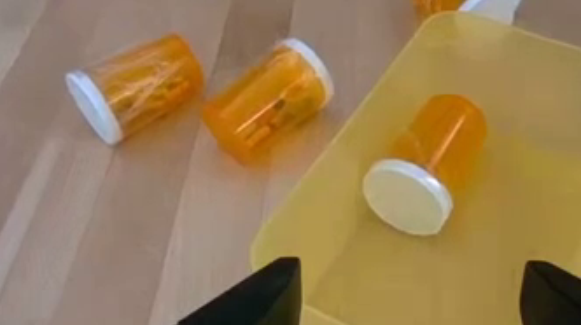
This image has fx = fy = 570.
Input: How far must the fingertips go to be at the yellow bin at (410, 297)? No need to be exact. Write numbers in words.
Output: one hundred seventy-two millimetres
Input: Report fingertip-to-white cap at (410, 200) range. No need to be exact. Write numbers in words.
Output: one hundred seventy millimetres
